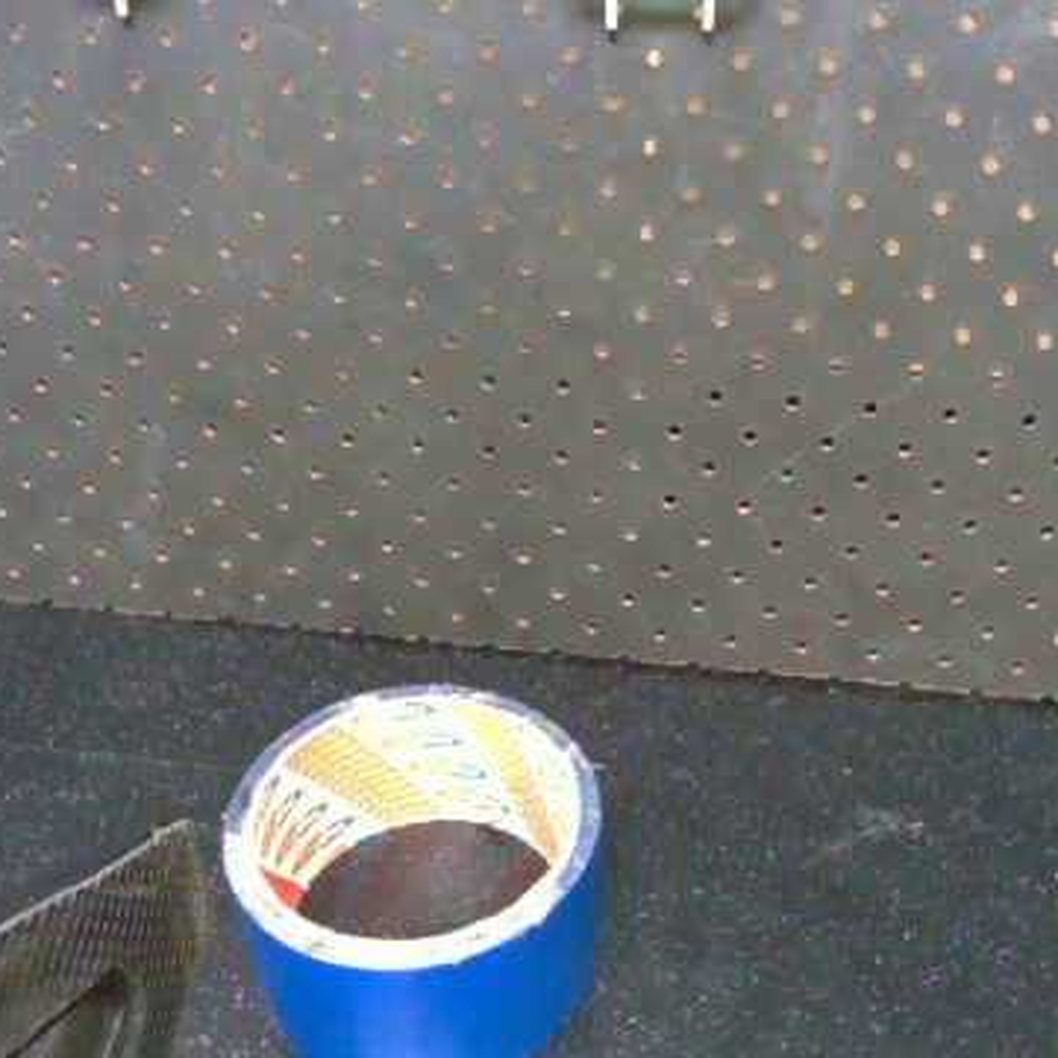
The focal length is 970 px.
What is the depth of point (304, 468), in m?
0.349
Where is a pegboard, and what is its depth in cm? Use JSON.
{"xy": [956, 348], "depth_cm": 30.2}
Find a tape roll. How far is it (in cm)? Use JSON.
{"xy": [415, 753], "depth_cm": 27.8}
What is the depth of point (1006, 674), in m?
0.342
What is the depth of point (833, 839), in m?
0.292
